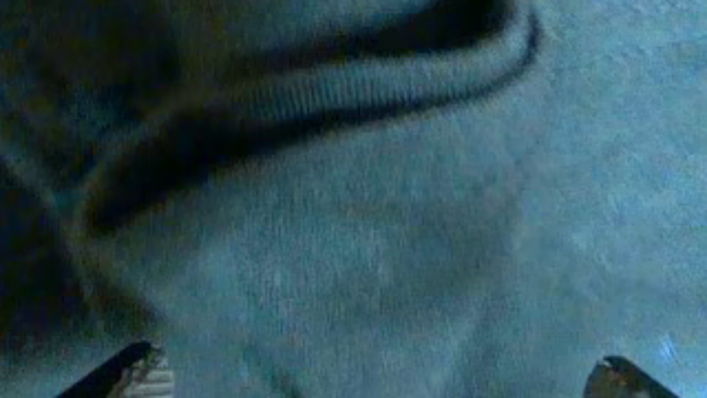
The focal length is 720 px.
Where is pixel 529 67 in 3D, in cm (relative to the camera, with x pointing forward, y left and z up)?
(11.3, -2.8, 2.1)

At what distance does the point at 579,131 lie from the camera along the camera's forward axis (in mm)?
121

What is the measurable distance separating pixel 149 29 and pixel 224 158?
0.02m

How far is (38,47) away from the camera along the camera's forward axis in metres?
0.11

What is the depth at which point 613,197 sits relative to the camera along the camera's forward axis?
0.13m

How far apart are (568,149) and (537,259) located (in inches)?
0.83

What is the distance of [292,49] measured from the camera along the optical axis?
10.9cm

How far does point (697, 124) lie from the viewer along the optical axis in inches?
4.79

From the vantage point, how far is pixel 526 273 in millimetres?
130

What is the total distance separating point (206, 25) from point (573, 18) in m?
0.06

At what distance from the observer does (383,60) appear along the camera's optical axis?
109mm

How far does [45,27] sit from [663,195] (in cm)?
10.8

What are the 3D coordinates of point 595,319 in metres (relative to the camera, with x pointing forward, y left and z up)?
(0.135, -0.045, -0.022)

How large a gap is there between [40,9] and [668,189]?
109 millimetres

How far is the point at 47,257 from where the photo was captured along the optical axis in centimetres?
13.3

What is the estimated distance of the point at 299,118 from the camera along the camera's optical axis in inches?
4.37

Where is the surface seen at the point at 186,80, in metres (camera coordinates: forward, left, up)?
(0.111, 0.026, 0.018)
